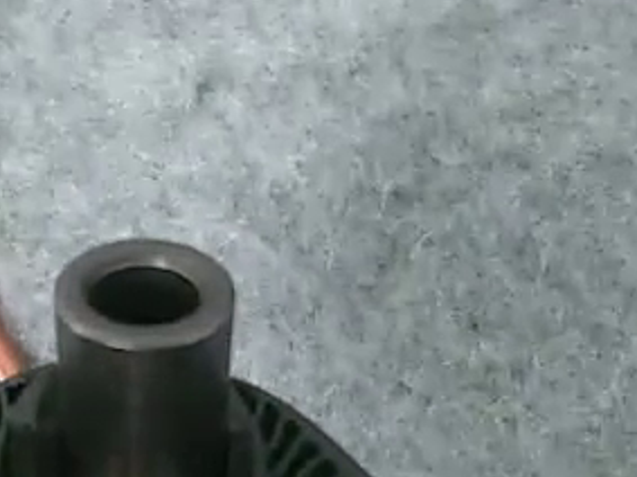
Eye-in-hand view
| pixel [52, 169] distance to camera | 24cm. |
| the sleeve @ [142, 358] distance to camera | 11cm. |
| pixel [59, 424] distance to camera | 12cm. |
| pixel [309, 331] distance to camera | 22cm. |
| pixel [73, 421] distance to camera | 11cm. |
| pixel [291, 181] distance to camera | 23cm. |
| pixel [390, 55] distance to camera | 24cm. |
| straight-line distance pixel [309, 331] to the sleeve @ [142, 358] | 12cm. |
